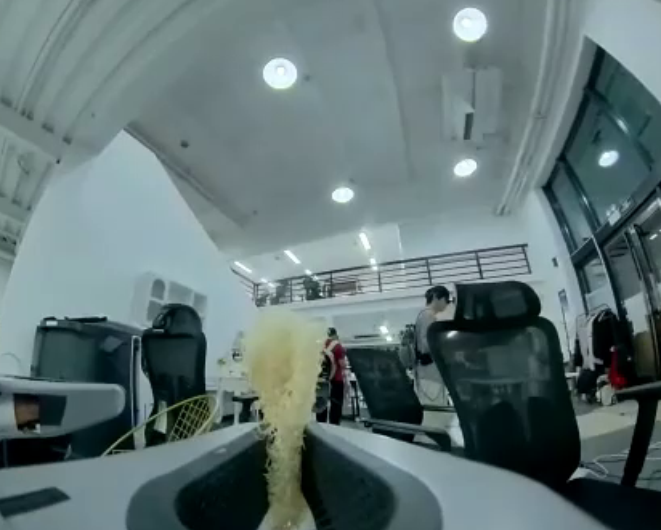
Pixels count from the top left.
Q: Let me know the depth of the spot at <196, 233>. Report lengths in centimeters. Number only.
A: 348.2
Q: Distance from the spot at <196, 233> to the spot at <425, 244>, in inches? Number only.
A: 200.9
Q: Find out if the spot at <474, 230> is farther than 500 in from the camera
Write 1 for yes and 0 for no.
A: 0
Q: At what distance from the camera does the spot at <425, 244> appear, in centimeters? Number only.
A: 599.6
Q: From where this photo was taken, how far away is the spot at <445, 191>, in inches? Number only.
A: 228.4
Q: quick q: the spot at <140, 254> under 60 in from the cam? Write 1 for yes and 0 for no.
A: 0
